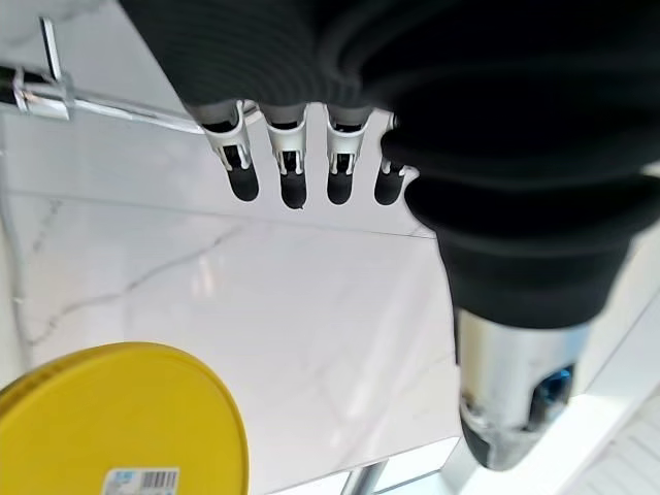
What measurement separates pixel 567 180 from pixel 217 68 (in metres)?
0.075

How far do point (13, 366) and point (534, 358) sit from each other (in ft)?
2.027

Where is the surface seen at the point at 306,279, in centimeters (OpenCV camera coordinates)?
(-6.6, 3.0, 68.1)

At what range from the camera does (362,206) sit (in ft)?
2.130

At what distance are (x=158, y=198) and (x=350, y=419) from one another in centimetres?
86.0

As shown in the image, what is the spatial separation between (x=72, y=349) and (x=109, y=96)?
413mm

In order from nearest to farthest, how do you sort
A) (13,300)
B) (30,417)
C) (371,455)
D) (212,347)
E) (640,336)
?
(30,417), (13,300), (212,347), (640,336), (371,455)

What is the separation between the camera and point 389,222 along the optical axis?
2.285 ft

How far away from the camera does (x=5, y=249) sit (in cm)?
40.1

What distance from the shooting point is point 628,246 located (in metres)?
0.061

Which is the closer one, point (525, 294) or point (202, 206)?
point (525, 294)

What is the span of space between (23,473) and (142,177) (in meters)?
0.381

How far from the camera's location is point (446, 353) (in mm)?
1079

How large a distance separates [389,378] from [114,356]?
0.888m

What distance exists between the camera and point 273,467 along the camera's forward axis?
0.979 m

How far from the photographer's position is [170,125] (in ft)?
1.479

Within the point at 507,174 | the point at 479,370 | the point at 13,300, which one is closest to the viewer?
the point at 507,174

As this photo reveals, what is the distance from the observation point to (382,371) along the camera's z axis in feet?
3.181

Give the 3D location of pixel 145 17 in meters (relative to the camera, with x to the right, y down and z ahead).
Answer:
(-0.039, -0.051, 0.065)

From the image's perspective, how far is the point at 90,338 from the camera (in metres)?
0.549

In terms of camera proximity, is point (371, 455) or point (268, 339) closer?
point (268, 339)

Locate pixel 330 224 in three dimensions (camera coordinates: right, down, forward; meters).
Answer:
(-0.014, -0.082, 0.637)

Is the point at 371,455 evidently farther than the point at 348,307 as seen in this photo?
Yes
